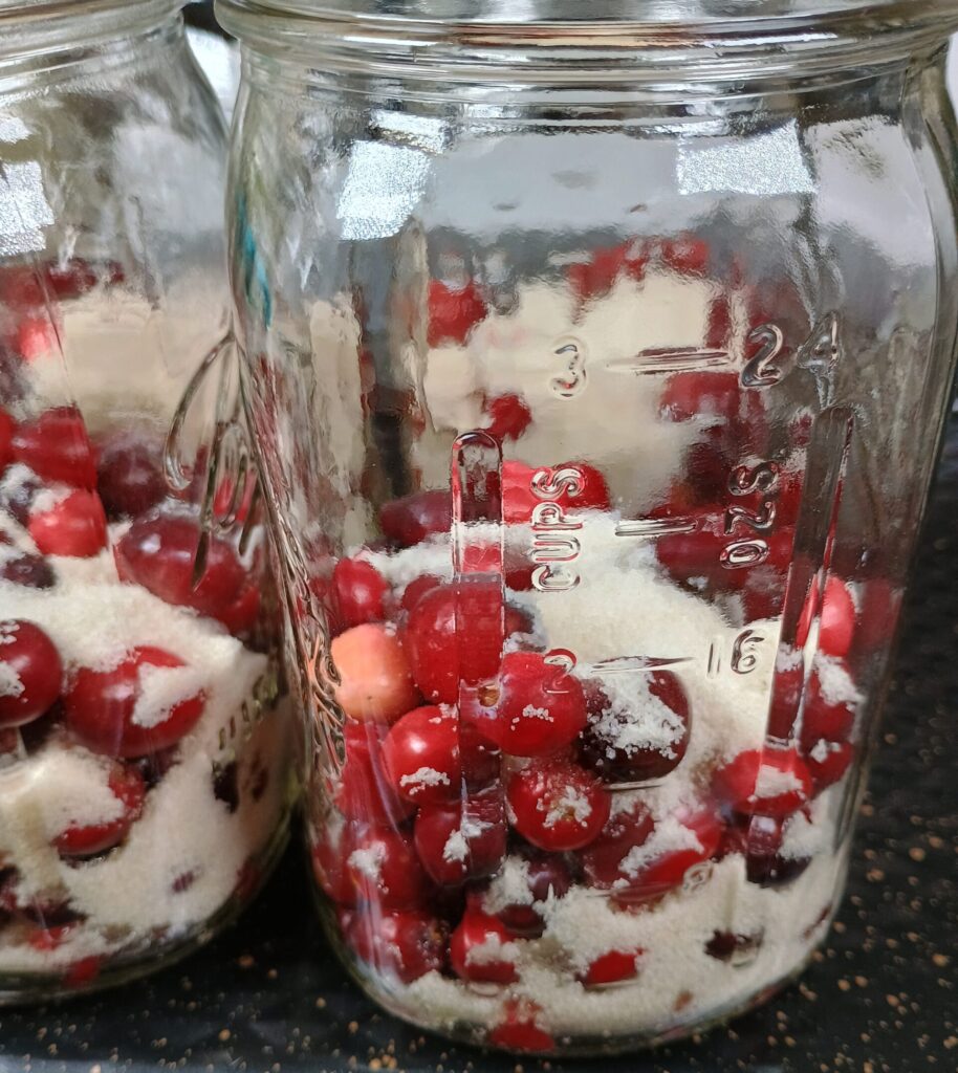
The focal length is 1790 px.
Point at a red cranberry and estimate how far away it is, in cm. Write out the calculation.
Pixel: (120, 707)
Edge pixels: (64, 707), (202, 707)
Size in the image = 202 - 64 = 138 px
Real size ≈ 2.0 cm
Depth = focal length · real size / size in the image = 1790 · 2.0 / 138 = 25.9 cm
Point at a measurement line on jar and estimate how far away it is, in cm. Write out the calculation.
Pixel: (670, 360)
Edge pixels: (605, 364), (731, 357)
Size in the image = √((731 - 605)² + (364 - 357)²) = 126 px
Real size ≈ 1.6 cm
Depth = focal length · real size / size in the image = 1790 · 1.6 / 126 = 22.7 cm
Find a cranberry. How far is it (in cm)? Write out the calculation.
Pixel: (174, 569)
Edge pixels: (127, 531), (257, 612)
Size in the image = √((257 - 127)² + (612 - 531)²) = 153 px
Real size ≈ 2.2 cm
Depth = focal length · real size / size in the image = 1790 · 2.2 / 153 = 25.7 cm
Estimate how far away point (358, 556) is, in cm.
24.6
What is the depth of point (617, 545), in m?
0.238
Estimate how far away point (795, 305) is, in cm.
23.0
